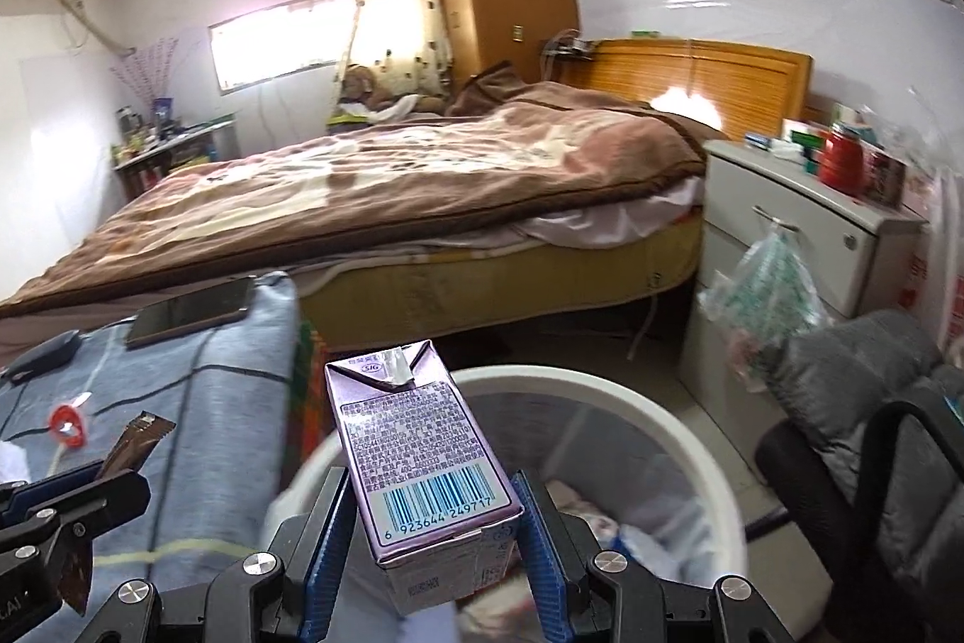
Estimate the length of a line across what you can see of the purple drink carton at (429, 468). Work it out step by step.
Actual size ≈ 3.6 cm
Edge pixels: (356, 494), (490, 447)
Apparent size = √((490 - 356)² + (494 - 447)²) = 142 px
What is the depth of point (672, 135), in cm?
75.3
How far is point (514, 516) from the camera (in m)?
0.097
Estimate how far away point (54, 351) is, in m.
0.392
